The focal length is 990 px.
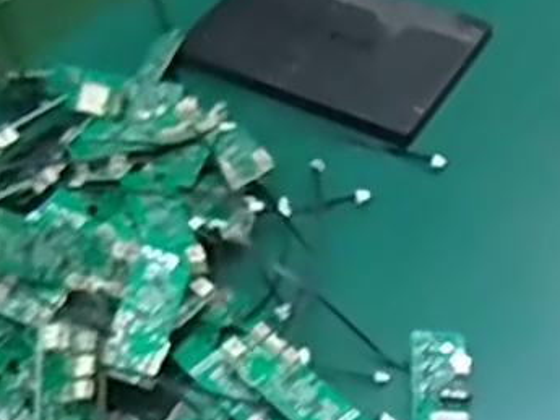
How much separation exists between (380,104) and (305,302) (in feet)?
0.436

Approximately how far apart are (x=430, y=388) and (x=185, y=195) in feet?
0.494

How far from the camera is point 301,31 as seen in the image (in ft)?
1.822

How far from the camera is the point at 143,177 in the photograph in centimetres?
47.6

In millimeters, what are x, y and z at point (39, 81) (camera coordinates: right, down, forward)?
(-126, -67, 539)

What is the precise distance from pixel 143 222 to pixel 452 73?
18.8 centimetres

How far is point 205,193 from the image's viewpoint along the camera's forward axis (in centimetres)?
47.9

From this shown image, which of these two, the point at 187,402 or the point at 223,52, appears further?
the point at 223,52

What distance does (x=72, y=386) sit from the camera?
1.234ft

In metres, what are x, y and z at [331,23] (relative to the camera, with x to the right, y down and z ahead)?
(0.029, -0.104, 0.557)

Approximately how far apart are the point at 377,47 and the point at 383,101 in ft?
0.144

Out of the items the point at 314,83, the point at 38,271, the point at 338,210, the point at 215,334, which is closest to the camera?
the point at 38,271

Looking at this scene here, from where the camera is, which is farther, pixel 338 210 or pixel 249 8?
pixel 249 8

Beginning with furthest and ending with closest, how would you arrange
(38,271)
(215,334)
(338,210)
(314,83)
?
(314,83) > (338,210) > (215,334) > (38,271)

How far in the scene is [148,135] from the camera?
1.599 ft

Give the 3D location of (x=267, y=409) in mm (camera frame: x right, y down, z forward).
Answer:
(-5, 81, 398)

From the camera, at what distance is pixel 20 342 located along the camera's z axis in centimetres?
38.2

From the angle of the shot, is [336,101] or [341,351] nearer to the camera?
[341,351]

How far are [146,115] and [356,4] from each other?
0.468ft

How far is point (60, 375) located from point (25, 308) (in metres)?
0.029

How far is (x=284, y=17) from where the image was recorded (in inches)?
22.21

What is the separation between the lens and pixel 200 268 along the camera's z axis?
429 mm

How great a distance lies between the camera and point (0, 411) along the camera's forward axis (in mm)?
374
